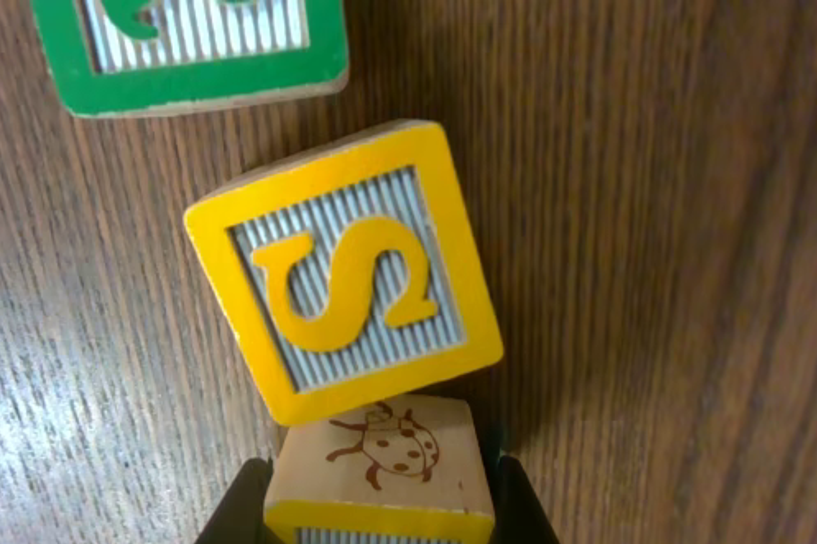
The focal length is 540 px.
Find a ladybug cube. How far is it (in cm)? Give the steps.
Position in the image: (378, 507)
Opposite edges: (268, 492), (489, 492)
Size in the image = 489 − 268 = 221 px
Physical size ≈ 2.9 cm
Distance = focal length × physical size / size in the image = 540 × 2.9 / 221 = 7.1 cm
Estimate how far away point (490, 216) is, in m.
0.09
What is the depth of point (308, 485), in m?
0.07
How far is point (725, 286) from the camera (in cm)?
9.8
